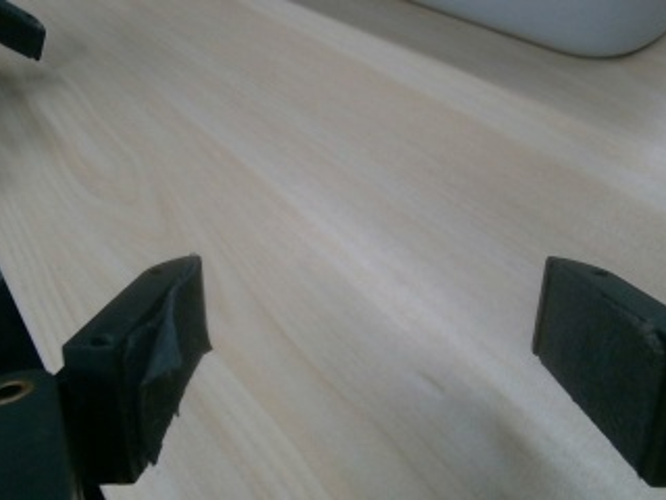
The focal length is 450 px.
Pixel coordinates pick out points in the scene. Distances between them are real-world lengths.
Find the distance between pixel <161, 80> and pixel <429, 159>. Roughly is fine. Approximately 16 centimeters.
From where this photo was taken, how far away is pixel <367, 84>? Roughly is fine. That's 22 centimeters.
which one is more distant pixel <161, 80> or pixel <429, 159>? My answer is pixel <161, 80>.
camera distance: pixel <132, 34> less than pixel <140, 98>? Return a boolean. false
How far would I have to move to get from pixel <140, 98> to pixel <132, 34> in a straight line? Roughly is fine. Estimated: 7 centimeters.
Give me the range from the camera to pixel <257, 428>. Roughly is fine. Its depth is about 14 centimeters.
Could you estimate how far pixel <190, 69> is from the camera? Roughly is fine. Roughly 25 centimeters from the viewpoint.
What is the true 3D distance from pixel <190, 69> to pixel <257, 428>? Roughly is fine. My estimate is 20 centimeters.
